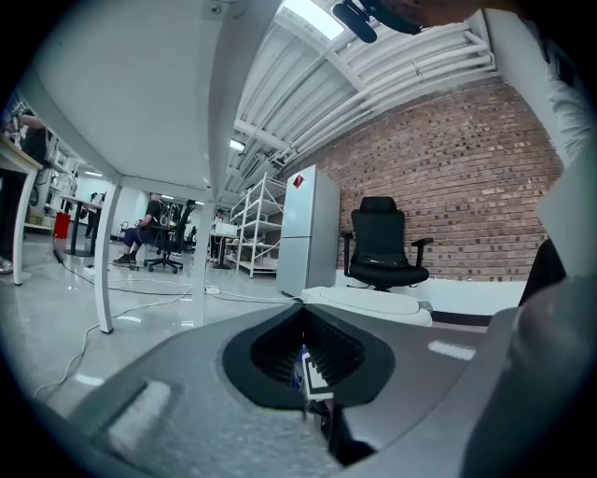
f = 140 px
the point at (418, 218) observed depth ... 1.09 m
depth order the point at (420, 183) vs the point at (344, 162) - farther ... the point at (344, 162)
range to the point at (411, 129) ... 1.14 m
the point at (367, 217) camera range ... 1.26 m
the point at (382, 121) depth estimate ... 1.44 m
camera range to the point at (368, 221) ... 1.24 m
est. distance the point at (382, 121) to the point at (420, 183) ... 1.08 m
